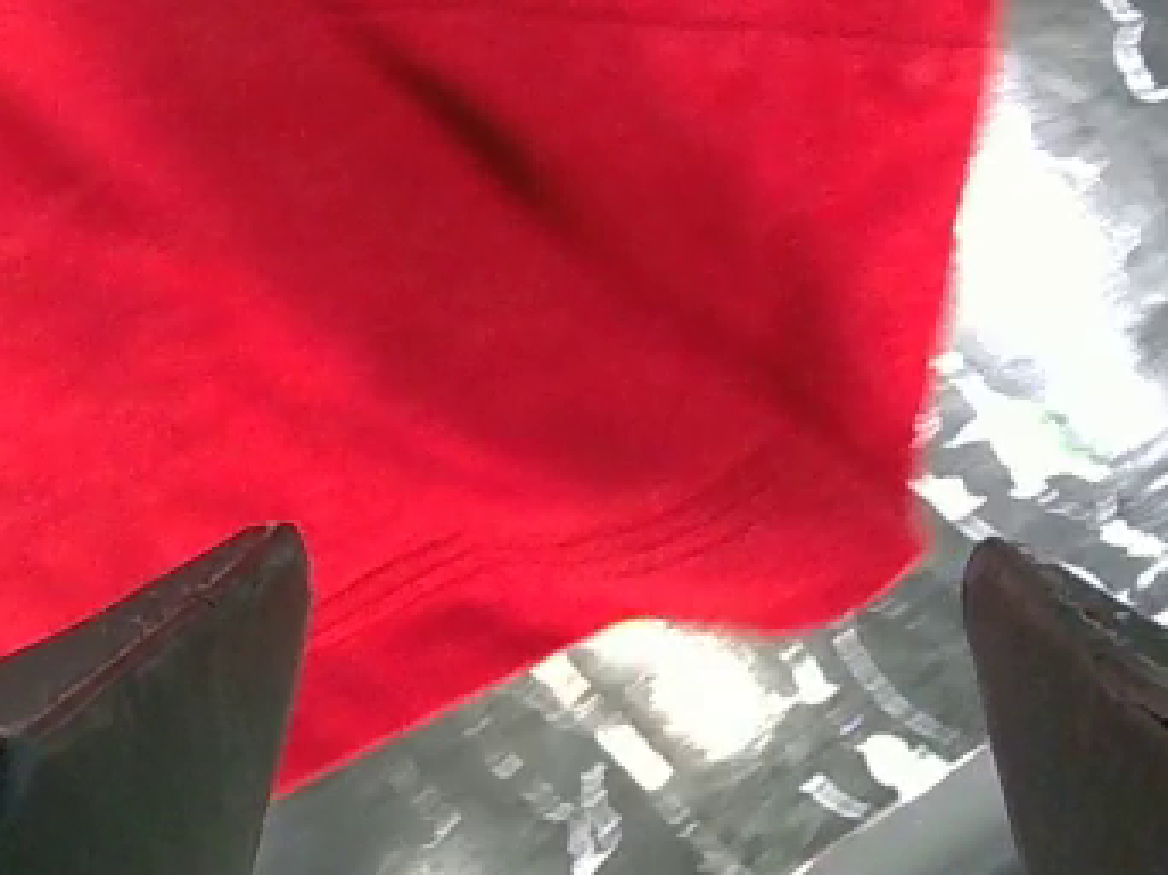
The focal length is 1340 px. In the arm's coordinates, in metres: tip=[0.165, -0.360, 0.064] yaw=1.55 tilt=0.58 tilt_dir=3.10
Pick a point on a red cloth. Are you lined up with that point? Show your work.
Red cloth: at (29, 237)
Spot straight below the gripper: (636, 473)
Error right in the picture ≈ -0.082 m
Error up in the picture ≈ 0.030 m
Picture right, in the arm's axes = (cos(yaw), sin(yaw)) = (cos(1.55), sin(1.55)) = (0.021, 1.000)
Picture up, in the arm's axes = (-sin(yaw), cos(yaw)) = (-1.000, 0.021)
Move = error right * picture right + error up * picture up = -0.082 * (0.021, 1.000) + 0.030 * (-1.000, 0.021) = (-0.032, -0.081) m
New position = tip + move = (0.165, -0.360) + (-0.032, -0.081) = (0.133, -0.441) m
Length of the move = sqrt((-0.032)^2 + (-0.081)^2) = 0.087 m
Lined up (within 0.02 m)? 0.087 >= 0.02, so no
